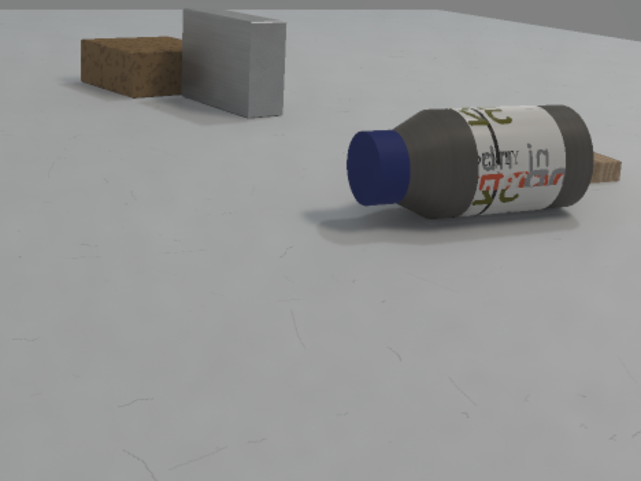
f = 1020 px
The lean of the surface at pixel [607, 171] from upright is 0°.
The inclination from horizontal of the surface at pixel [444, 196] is 68°.
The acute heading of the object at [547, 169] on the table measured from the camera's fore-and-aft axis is 64°.
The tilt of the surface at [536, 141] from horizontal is 58°.
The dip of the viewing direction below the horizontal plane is 18°.
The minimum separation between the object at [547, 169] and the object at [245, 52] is 19.0 cm.
